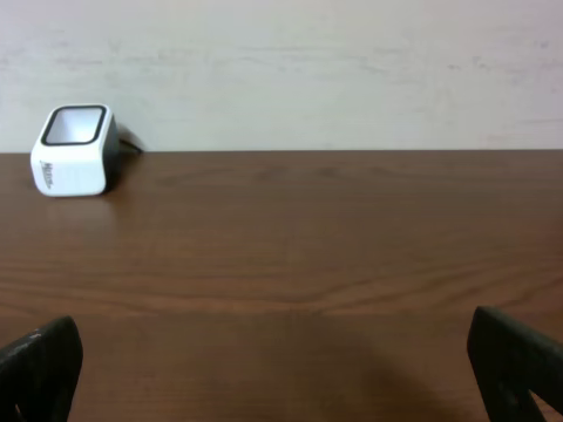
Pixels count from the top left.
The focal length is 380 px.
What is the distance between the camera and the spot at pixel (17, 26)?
0.499 metres.

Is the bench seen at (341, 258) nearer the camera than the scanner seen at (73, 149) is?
Yes.

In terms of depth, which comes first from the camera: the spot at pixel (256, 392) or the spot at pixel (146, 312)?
The spot at pixel (256, 392).

